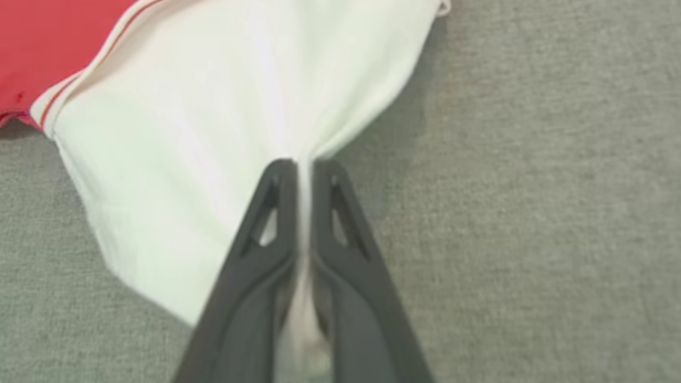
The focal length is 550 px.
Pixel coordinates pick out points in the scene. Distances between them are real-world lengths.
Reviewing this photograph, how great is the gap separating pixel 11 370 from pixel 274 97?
12.8 cm

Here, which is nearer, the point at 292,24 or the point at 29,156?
the point at 292,24

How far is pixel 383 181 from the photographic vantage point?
16.8 cm

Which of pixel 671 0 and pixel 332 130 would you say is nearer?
pixel 332 130

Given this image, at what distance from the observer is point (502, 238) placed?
0.509ft

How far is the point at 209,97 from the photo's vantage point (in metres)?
0.151

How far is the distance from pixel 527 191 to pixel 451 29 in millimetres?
62

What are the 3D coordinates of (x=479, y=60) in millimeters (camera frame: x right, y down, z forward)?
(45, -43, 176)

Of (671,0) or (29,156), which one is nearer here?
(671,0)

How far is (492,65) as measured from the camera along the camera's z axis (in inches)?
6.85

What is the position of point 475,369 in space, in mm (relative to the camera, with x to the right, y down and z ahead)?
(35, 46, 146)

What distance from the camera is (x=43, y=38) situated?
0.216 meters

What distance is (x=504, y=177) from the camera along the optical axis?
0.161m

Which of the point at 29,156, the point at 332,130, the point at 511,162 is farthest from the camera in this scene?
the point at 29,156

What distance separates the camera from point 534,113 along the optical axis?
166mm

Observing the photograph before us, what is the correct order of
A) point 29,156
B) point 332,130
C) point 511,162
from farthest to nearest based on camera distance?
point 29,156 → point 511,162 → point 332,130

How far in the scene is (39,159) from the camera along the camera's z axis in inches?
7.96

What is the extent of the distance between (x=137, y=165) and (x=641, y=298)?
14.0 cm

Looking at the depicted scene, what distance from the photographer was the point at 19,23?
224 millimetres

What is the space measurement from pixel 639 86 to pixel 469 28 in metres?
0.055

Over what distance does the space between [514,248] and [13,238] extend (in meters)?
0.172

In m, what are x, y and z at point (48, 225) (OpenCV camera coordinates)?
(-0.106, 0.012, 0.191)

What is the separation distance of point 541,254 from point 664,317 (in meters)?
0.032
